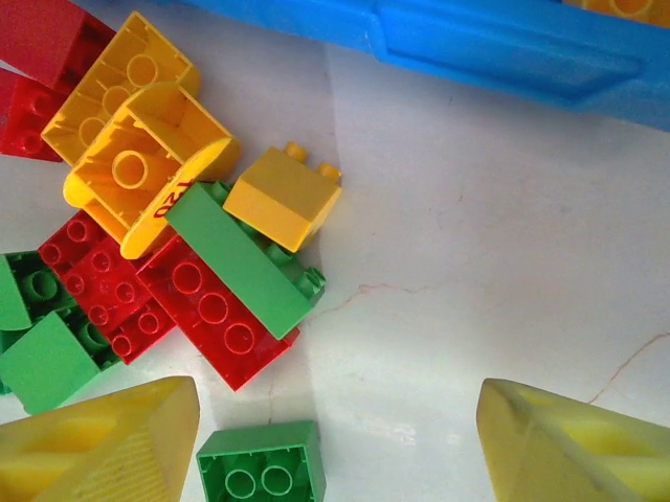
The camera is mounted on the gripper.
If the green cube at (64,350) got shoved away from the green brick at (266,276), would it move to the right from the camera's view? no
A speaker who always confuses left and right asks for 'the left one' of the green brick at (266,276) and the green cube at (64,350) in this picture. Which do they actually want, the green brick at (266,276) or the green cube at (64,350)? the green brick
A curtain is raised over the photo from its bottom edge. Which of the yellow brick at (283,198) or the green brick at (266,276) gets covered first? the green brick
